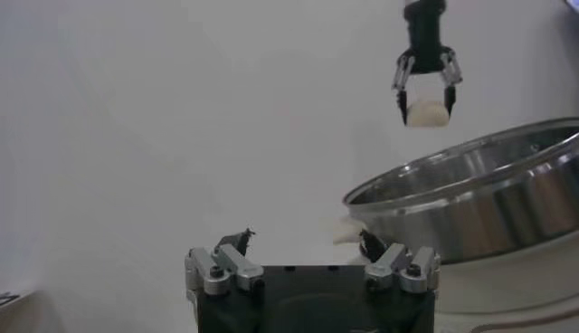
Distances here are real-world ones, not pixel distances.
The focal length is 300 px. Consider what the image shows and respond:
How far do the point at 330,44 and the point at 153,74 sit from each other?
427 millimetres

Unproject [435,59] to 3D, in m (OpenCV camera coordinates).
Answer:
(0.232, -0.174, 0.475)

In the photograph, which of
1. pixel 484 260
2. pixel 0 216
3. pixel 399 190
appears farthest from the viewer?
pixel 0 216

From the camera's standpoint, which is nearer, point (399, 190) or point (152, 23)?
point (399, 190)

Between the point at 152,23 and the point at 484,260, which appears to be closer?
the point at 484,260

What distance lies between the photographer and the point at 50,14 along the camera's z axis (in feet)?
2.040

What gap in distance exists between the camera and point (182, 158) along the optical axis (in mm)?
668

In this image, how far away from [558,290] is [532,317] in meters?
0.032

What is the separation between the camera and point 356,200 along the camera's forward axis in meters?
0.449

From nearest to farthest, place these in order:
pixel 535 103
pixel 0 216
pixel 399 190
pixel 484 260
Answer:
pixel 484 260
pixel 399 190
pixel 0 216
pixel 535 103

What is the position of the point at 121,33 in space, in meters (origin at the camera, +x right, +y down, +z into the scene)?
(-0.371, -0.293, 0.647)

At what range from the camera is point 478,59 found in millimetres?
826

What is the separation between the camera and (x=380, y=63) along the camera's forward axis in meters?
0.768

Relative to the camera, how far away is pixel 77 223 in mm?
623

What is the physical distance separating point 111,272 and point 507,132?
0.779m

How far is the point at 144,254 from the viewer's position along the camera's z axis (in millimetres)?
647

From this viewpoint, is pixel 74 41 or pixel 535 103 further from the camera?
pixel 535 103

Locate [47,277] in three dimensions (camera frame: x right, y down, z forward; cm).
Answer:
(-50.5, 22.7, 61.1)

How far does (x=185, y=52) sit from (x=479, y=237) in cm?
66.5

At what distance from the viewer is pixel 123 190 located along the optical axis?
0.642 metres

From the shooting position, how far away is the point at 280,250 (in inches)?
27.60

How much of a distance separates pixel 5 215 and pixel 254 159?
1.697 ft

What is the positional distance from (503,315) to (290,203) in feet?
1.583
